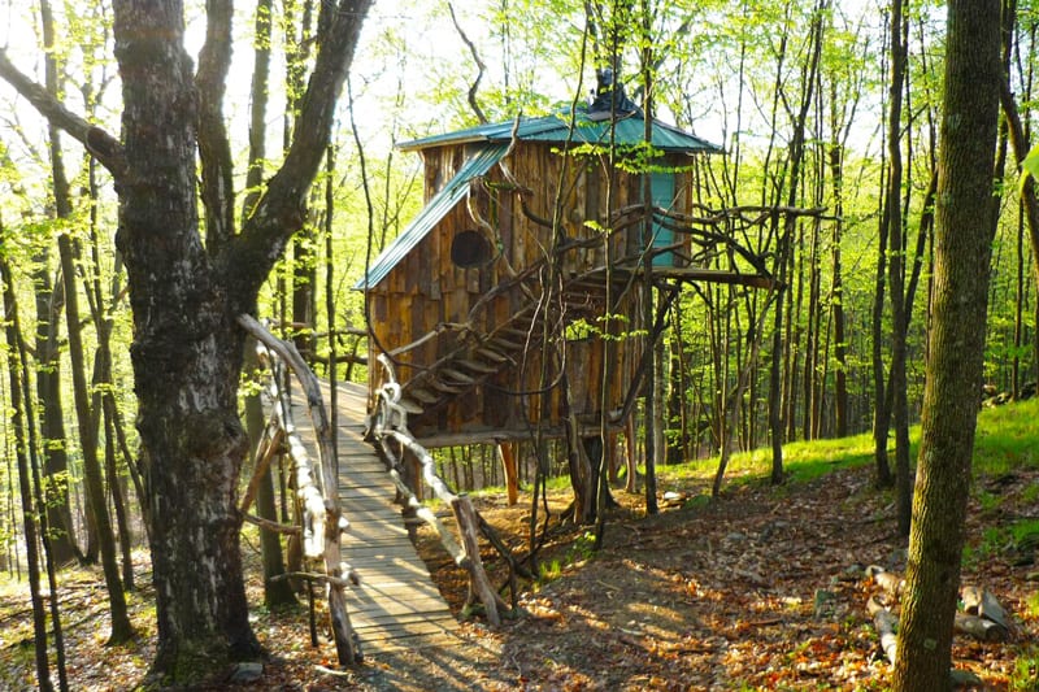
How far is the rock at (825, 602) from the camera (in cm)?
682.8
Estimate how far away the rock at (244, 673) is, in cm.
614.5
